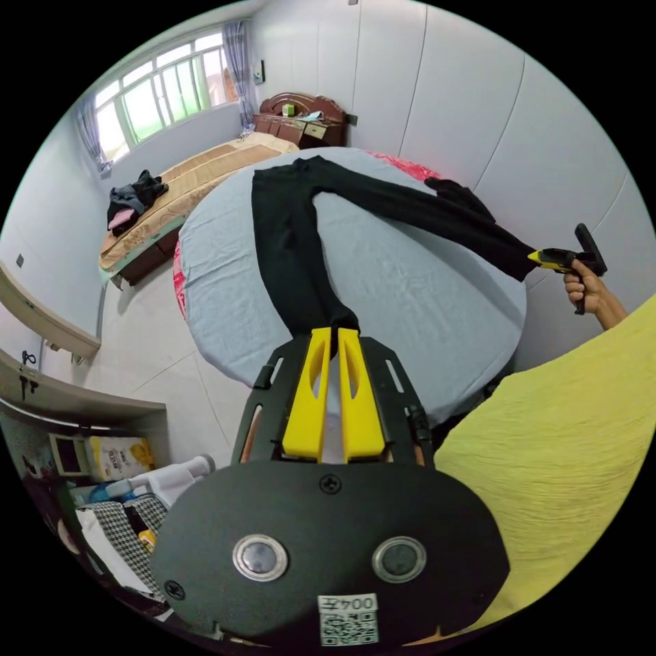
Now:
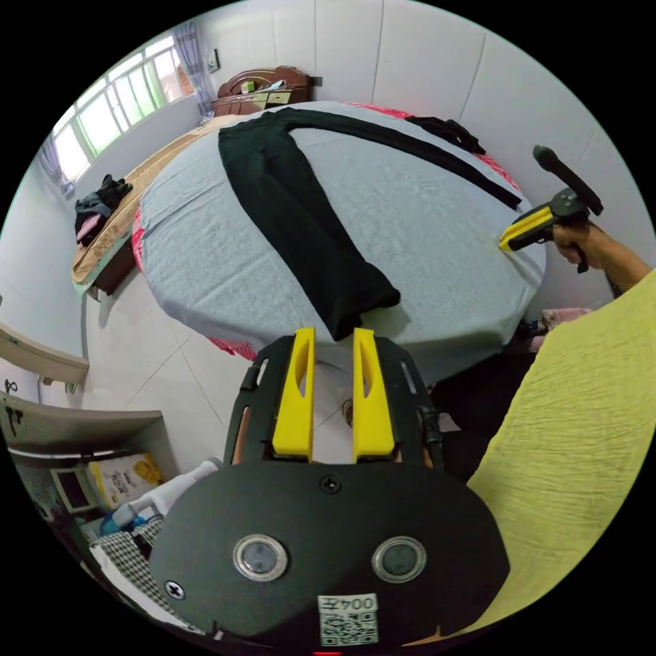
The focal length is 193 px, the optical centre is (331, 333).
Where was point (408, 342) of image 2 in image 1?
hidden
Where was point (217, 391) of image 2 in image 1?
[220, 397]
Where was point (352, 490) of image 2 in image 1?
on the gripper
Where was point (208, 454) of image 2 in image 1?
[202, 451]
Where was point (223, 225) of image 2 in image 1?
[251, 302]
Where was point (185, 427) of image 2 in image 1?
[185, 422]
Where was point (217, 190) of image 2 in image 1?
[248, 260]
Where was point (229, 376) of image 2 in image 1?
[233, 387]
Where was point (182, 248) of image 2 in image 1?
[220, 312]
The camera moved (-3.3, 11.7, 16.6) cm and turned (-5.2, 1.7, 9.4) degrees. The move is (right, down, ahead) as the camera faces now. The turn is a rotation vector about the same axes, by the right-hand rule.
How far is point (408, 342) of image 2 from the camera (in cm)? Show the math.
Same point in image 1: hidden, so can't triangulate
Estimated depth ≈ 24.1 cm
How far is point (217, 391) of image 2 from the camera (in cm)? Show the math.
Same point in image 1: (220, 397)
Lens distortion: too large to triangulate
Estimated depth ≈ 112.0 cm
